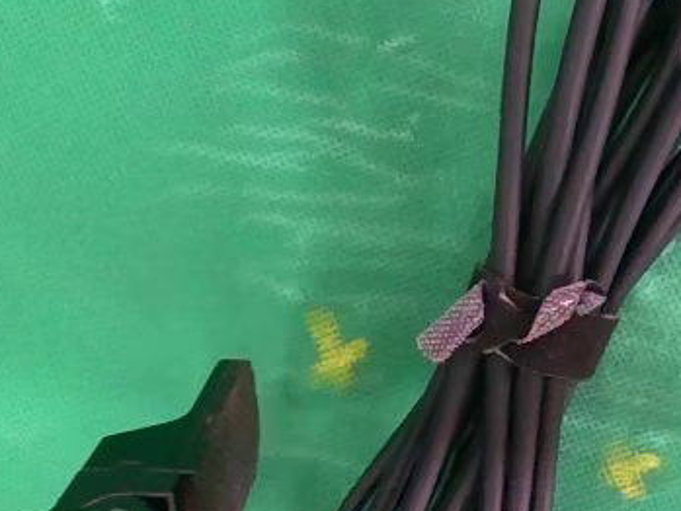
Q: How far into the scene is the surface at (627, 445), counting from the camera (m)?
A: Roughly 0.156 meters
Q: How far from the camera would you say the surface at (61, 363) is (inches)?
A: Roughly 6.9 inches
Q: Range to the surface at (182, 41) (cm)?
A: Roughly 16.1 centimeters
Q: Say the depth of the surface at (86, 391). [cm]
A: Roughly 17.4 centimeters
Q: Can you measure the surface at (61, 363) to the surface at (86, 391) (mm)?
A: Roughly 7 millimeters
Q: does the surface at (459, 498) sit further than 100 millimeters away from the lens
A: Yes
